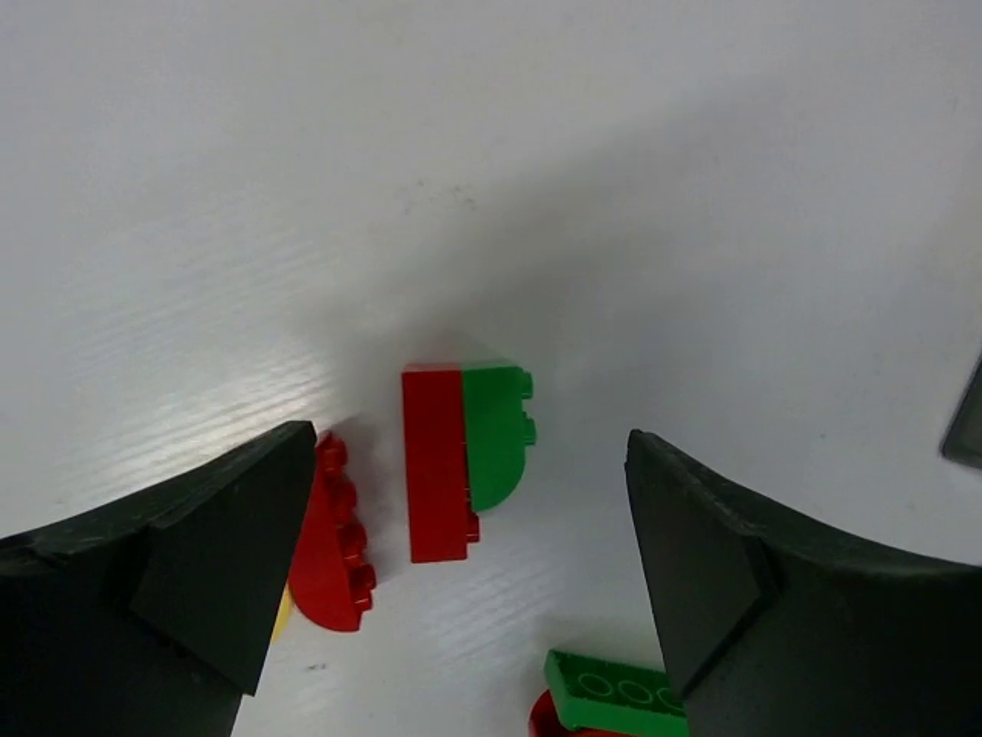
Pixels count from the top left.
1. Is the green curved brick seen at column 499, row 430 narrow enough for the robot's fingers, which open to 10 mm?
Nope.
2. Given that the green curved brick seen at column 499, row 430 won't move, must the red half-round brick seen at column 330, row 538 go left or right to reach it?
right
